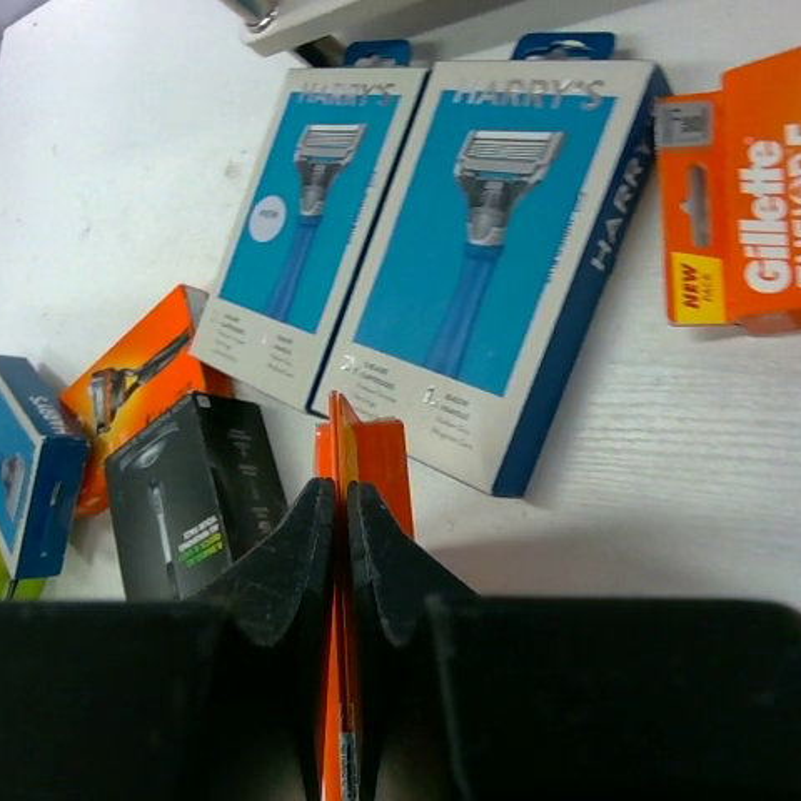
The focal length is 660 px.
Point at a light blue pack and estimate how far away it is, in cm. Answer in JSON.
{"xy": [25, 463], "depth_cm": 47.6}
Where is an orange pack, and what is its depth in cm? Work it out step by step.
Location: (768, 157)
Opposite edges: (768, 59), (768, 332)
Size in the image = 332 - 59 = 273 px
Physical size ≈ 10.2 cm
Distance from the camera = focal length * physical size / size in the image = 660 * 10.2 / 273 = 24.7 cm
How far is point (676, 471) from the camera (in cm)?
26.4
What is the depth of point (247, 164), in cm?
46.6
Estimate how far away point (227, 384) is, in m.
0.434
